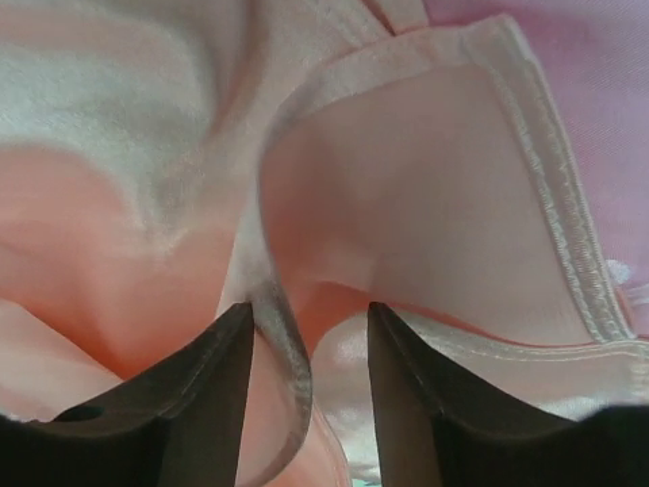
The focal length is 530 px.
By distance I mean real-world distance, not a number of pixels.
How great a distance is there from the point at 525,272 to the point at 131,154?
3.63 inches

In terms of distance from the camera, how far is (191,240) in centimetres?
13.6

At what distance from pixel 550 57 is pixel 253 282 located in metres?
0.083

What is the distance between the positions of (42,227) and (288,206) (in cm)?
7.0

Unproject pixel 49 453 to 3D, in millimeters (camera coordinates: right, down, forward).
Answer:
(-23, 17, 43)

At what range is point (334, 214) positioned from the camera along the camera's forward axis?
122 mm

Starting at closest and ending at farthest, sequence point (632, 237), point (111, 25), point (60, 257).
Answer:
1. point (111, 25)
2. point (632, 237)
3. point (60, 257)

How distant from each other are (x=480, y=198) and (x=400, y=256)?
2.4cm

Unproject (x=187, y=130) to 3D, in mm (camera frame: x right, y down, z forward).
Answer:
(-29, -24, 111)

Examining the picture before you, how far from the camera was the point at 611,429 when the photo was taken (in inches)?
1.41

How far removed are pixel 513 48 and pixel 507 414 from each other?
61 mm

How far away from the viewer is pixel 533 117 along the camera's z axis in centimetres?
9.9

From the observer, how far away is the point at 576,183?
0.108 metres

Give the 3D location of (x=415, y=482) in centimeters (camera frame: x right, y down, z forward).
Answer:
(1.5, 3.9, 8.6)

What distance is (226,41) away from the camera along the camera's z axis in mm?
98

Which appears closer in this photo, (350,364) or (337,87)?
(337,87)

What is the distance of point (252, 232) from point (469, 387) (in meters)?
0.063

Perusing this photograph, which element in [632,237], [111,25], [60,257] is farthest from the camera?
[60,257]

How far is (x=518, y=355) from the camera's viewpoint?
142 millimetres

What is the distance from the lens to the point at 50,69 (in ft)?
0.324

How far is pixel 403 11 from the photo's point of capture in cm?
9.4

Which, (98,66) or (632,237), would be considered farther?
(632,237)
